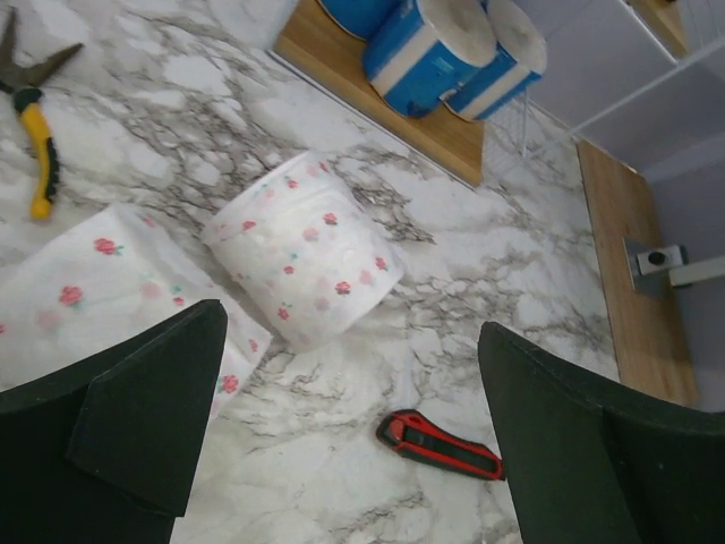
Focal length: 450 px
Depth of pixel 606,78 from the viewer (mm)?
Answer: 703 mm
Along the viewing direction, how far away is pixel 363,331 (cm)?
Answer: 41.9 cm
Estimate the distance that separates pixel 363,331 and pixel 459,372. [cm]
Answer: 12.6 cm
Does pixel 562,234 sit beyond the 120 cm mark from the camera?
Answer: No
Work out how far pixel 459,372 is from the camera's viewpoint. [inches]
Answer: 18.6 in
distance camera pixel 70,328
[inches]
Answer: 8.0 in
